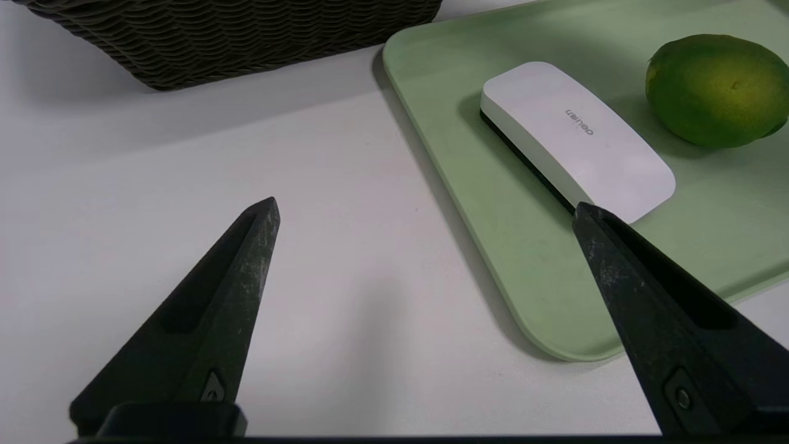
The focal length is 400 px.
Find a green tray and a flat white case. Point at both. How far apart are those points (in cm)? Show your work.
Green tray: pixel (494, 247), depth ≈ 23.6 cm
Flat white case: pixel (577, 139), depth ≈ 23.6 cm
Gap across the image ≈ 8.2 cm
Depth gap = 23.6 − 23.6 = 0.0 cm
Straight-line distance = √(gap across the image² + depth gap²) = √(8.2² + 0.0²) = 8.2 cm
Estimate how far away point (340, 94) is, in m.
0.296
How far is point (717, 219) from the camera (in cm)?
25.2
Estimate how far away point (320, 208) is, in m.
0.248
